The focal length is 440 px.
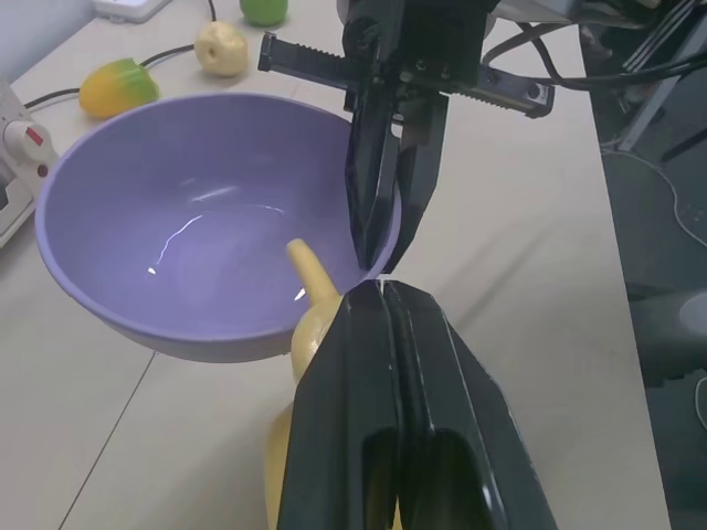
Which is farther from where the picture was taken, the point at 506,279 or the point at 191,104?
the point at 506,279

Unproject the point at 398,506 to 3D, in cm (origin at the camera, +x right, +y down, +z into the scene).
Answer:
(0.7, 3.6, 6.5)

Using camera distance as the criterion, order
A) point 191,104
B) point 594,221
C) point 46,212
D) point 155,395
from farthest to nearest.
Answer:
point 594,221 > point 155,395 > point 191,104 > point 46,212

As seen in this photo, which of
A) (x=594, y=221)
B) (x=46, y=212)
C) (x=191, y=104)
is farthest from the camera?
(x=594, y=221)

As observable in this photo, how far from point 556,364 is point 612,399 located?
4.4 centimetres

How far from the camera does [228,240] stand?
8.31 inches

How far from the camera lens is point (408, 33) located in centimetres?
15.7

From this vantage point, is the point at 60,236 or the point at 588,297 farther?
the point at 588,297

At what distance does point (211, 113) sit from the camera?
204 mm

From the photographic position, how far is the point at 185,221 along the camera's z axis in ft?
0.698

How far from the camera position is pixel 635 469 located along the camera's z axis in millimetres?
290

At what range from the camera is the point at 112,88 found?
1.595 feet

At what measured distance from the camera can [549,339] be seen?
0.346 m

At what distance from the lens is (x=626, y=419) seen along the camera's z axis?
1.015 ft

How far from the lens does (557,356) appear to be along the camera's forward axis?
0.338 metres

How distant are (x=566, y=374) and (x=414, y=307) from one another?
30.3 centimetres

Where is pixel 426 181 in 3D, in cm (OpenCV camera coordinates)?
(2.9, -3.3, 17.0)

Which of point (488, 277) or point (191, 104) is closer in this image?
point (191, 104)

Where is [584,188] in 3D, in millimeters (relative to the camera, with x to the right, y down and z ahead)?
(238, -79, 443)

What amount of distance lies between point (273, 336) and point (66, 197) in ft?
0.325

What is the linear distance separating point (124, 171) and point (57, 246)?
5.4 cm

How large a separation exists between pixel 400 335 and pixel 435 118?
12.2cm

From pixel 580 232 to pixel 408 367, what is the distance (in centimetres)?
40.4
